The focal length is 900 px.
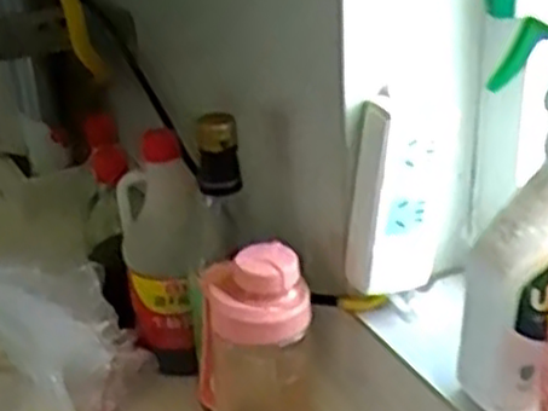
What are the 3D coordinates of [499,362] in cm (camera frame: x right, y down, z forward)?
(12.6, 8.8, 50.5)

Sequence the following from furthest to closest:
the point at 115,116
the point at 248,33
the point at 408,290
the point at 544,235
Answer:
the point at 248,33 > the point at 115,116 > the point at 408,290 > the point at 544,235

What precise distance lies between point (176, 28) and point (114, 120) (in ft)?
0.439

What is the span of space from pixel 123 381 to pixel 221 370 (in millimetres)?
116

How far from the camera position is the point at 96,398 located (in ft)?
2.393

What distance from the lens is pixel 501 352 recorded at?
0.502 metres

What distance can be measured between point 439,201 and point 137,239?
0.282 metres

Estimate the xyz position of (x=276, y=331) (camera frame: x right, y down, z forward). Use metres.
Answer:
(0.002, 0.083, 0.591)

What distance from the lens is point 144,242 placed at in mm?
769

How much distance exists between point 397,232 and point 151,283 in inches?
10.13

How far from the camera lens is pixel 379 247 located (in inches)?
23.23

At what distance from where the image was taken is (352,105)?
56.7 cm

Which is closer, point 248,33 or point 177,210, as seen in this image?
point 177,210

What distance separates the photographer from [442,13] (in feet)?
1.886

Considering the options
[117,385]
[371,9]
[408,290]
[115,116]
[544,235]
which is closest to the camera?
[544,235]

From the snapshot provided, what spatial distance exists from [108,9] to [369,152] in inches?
16.24

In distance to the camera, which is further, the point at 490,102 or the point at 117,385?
the point at 117,385

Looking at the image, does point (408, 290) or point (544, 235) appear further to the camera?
point (408, 290)

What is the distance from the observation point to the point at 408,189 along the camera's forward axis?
57.1 centimetres

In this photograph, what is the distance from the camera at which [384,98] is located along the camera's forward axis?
0.571 m

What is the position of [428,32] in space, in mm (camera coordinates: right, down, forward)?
(97, -109, 576)

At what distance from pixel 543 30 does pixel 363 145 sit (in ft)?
0.524

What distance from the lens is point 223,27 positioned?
1007mm
